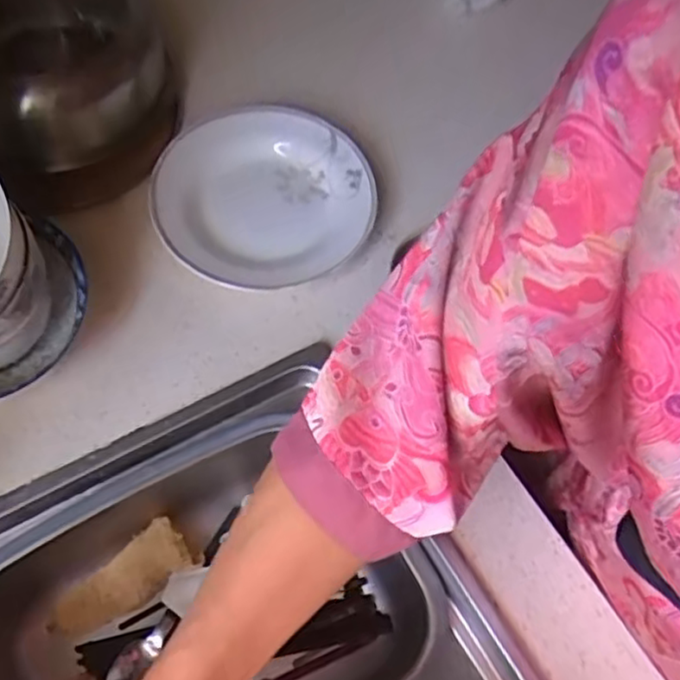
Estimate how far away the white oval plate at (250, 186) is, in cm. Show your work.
Endpoints: (149, 198), (377, 198)
Physical size ≈ 20.8 cm
Apparent size = 377 - 149 = 228 px
Focal length ≈ 690 px
Distance from the camera = focal length · physical size / apparent size = 690 · 20.8 / 228 = 62.9 cm
